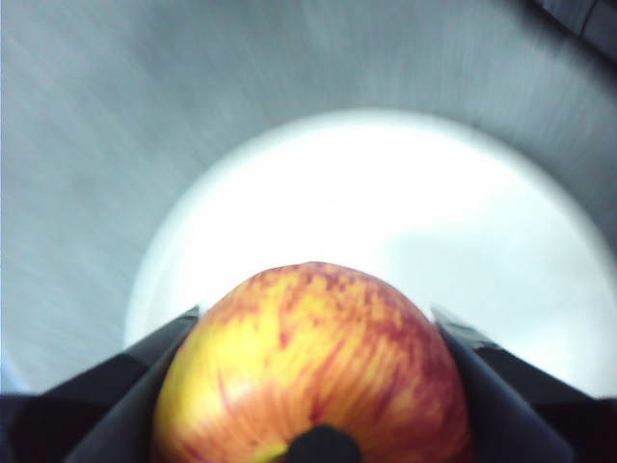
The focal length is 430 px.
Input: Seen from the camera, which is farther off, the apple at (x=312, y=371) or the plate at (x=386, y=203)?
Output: the plate
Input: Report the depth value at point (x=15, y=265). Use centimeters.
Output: 23.0 centimeters
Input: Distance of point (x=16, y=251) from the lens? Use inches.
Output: 9.1 inches
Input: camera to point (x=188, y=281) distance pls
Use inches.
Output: 7.8 inches
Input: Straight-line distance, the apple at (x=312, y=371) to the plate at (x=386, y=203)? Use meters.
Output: 0.137 meters
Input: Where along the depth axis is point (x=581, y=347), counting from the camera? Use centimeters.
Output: 18.4 centimeters
